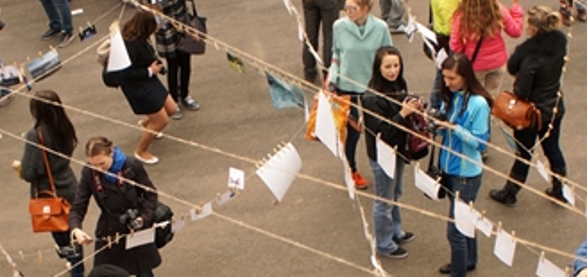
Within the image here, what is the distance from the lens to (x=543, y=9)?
7841 mm

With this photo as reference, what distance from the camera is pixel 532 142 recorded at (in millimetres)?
8213

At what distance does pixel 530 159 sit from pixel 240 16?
456 centimetres

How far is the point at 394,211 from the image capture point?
8.17 m

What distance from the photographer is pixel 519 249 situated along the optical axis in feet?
26.9

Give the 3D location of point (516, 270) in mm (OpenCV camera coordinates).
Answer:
(1624, 963, 7917)

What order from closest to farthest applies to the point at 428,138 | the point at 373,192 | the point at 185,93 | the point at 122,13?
the point at 428,138 → the point at 373,192 → the point at 185,93 → the point at 122,13

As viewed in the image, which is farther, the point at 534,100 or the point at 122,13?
the point at 122,13

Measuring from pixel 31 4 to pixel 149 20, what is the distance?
4.51 meters

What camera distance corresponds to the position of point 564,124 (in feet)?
31.2

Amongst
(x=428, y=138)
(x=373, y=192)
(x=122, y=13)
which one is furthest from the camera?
(x=122, y=13)

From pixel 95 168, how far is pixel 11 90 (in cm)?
303

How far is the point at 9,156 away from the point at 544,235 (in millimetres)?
4944

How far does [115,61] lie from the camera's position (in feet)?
28.9

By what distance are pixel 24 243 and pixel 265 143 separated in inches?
91.7

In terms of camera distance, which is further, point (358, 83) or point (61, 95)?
point (61, 95)

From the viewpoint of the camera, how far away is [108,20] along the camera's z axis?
12.2 metres

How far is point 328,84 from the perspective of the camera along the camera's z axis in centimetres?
848

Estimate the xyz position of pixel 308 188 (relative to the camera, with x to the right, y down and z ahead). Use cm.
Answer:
(13, 42, 910)

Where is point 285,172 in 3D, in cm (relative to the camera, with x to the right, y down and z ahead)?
(-6, 23, 719)

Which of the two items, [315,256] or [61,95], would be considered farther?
[61,95]

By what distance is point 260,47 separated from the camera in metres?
11.3

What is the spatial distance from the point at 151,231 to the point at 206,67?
421cm
